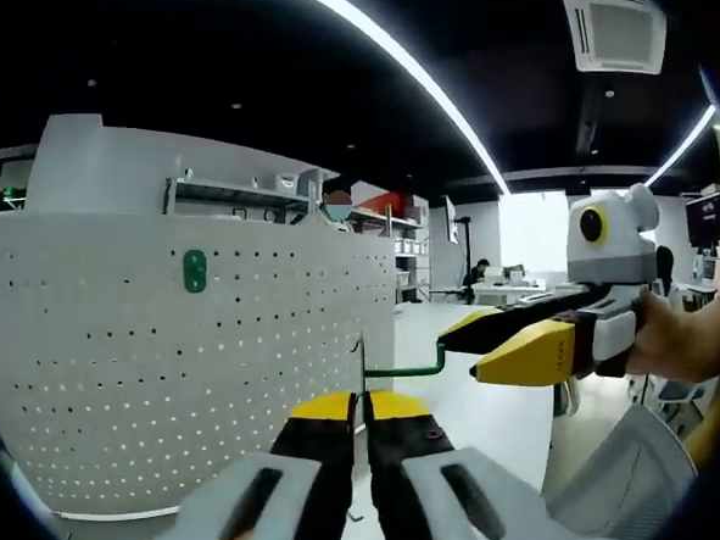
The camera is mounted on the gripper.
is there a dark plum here no
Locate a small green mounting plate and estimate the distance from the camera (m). (193, 271), 0.23 meters
